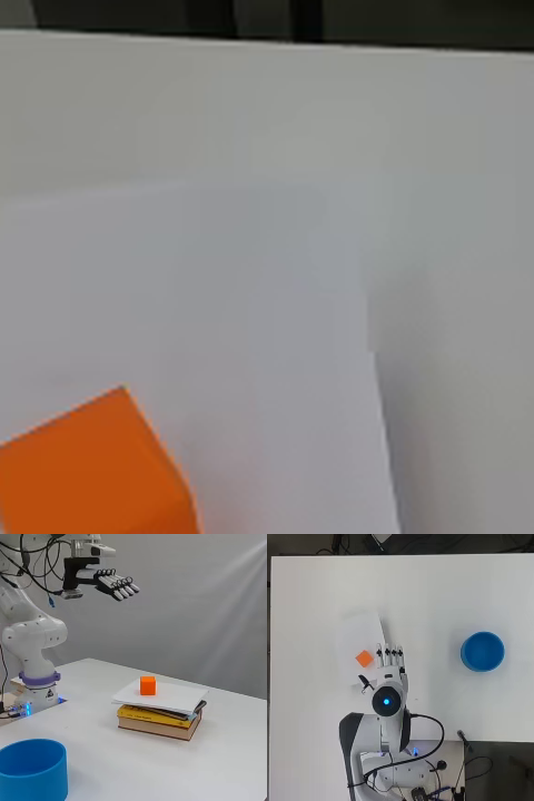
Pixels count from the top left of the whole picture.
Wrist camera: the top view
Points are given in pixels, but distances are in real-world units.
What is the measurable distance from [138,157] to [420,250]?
0.192 meters

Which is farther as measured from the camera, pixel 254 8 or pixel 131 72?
pixel 254 8

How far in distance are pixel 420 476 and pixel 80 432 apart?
0.683 feet

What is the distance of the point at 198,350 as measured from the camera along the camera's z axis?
440 millimetres

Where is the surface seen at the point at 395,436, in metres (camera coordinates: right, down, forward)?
(0.060, 0.080, 0.534)

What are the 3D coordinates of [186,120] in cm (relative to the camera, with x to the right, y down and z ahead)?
(-5.1, -9.4, 72.4)

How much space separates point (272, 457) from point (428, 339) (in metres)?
0.193

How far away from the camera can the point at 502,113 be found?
70.2cm

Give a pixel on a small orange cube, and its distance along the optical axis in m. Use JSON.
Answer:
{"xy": [94, 513], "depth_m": 0.337}

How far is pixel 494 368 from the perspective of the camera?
556 mm

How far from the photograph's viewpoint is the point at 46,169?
27.62 inches

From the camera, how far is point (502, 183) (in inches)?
25.75

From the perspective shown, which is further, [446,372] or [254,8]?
[254,8]

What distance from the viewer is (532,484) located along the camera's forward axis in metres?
0.508

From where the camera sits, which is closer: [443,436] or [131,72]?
[443,436]

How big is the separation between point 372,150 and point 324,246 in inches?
8.85

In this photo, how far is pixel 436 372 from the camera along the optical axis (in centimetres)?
55.8

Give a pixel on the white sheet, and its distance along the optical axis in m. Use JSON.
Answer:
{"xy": [90, 354], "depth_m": 0.444}

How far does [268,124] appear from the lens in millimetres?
714
